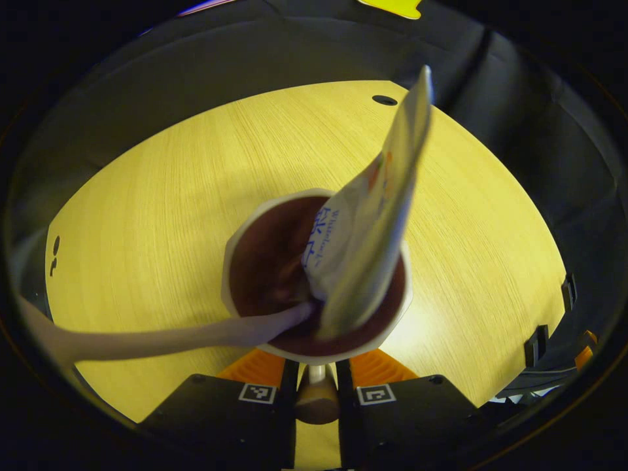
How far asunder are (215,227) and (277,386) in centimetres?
19.8

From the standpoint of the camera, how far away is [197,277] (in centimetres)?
19.6

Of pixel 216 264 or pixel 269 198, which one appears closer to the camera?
pixel 216 264

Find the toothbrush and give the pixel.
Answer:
[164, 339]

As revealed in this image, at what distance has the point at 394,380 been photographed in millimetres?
70

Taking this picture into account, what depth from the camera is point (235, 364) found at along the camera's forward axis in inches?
3.44

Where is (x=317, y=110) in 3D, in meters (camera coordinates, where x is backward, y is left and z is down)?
(-0.307, -0.004, -0.248)

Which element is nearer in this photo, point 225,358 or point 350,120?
point 225,358

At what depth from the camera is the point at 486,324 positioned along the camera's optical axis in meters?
0.167

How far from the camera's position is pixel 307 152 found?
0.263 meters

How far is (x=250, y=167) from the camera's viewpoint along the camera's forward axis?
0.254 m

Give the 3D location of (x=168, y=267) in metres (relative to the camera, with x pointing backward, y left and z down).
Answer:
(-0.199, 0.170, 0.041)

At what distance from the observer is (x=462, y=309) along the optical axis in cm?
17.8

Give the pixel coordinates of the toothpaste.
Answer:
(369,222)

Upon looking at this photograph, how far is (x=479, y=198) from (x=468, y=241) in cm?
9.3

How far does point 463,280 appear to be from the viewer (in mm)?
192

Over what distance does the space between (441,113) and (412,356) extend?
51.8 cm

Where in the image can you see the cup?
[273, 253]

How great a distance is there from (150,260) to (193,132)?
0.266 m

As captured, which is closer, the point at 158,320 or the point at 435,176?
the point at 158,320

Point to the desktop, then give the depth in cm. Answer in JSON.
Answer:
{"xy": [176, 196], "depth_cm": 23.8}
